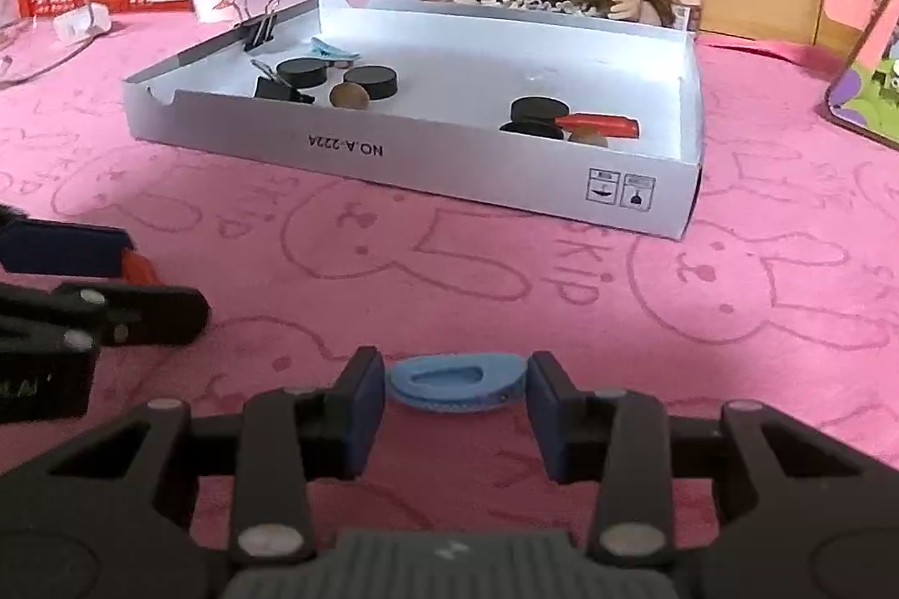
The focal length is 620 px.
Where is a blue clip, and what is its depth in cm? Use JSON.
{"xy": [477, 380], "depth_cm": 16.2}
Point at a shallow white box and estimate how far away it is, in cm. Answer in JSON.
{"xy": [463, 61], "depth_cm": 43.1}
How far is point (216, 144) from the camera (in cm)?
30.5
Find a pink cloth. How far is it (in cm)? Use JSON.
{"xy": [837, 282], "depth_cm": 22.2}
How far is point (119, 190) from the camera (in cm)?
27.9
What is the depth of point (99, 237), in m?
0.207
